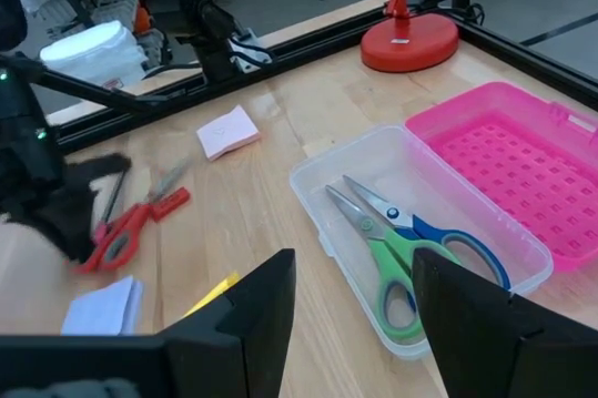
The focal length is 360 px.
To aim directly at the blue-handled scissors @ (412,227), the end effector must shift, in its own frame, down.
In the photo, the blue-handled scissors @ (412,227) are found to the right of the gripper.
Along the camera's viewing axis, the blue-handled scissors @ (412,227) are 31.4 centimetres out.
